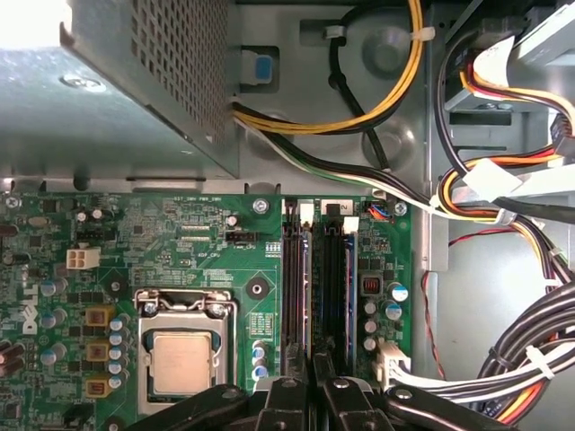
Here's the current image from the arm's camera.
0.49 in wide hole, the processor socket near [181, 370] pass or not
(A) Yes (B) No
(B)
